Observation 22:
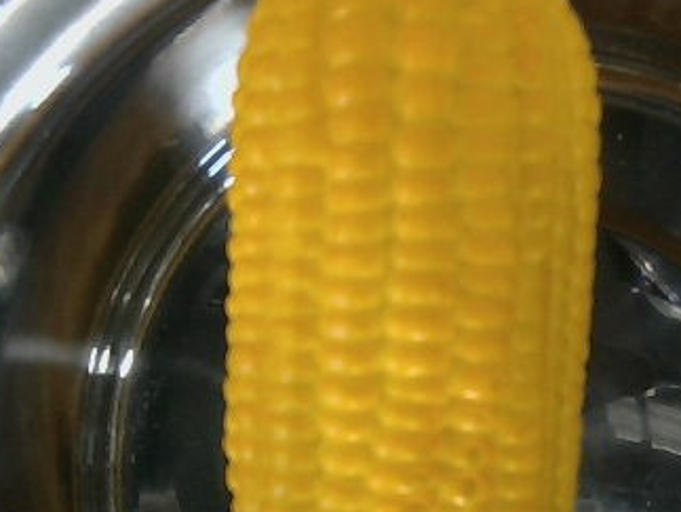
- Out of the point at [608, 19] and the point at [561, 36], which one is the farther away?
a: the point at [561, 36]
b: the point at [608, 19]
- b: the point at [608, 19]
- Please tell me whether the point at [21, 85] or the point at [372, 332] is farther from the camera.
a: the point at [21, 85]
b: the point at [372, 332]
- a: the point at [21, 85]
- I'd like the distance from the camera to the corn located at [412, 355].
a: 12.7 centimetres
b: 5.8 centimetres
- a: 12.7 centimetres
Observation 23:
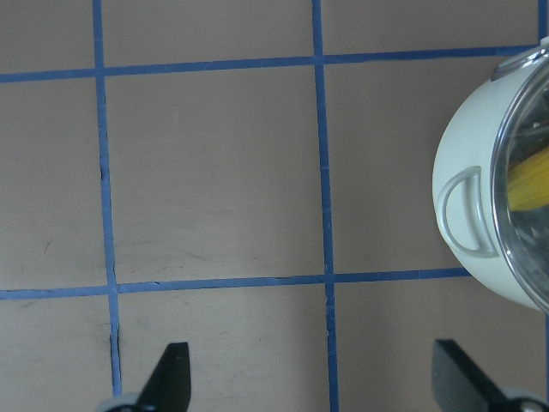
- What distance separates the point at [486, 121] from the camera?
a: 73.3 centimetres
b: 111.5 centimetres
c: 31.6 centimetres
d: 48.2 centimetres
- c: 31.6 centimetres
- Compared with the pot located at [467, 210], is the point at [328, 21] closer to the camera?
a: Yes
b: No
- b: No
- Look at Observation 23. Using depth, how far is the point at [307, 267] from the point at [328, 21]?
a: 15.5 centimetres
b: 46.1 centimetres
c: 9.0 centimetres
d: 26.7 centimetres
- d: 26.7 centimetres
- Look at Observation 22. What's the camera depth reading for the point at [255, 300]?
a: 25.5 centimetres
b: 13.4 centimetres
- b: 13.4 centimetres
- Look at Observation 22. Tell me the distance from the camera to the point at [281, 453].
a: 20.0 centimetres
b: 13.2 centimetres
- b: 13.2 centimetres
